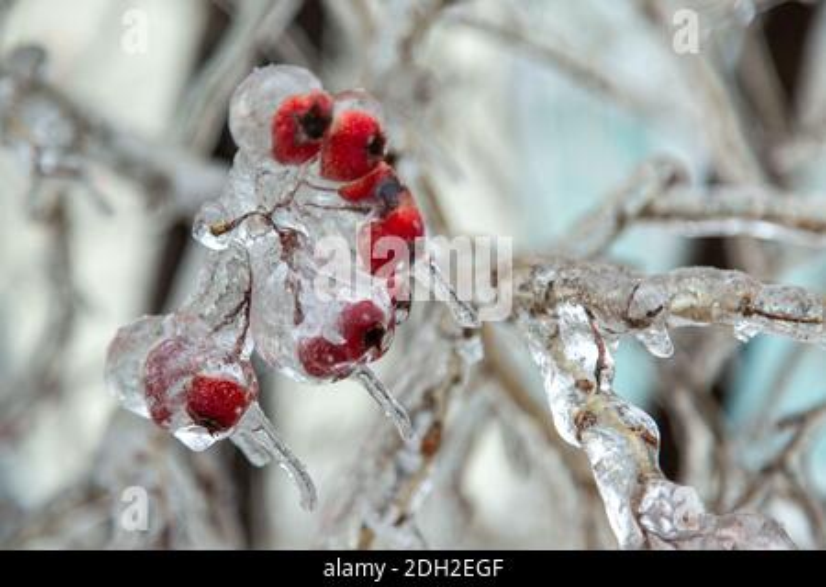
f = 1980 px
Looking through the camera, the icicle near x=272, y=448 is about 322 mm away.
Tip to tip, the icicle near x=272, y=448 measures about 18 mm.
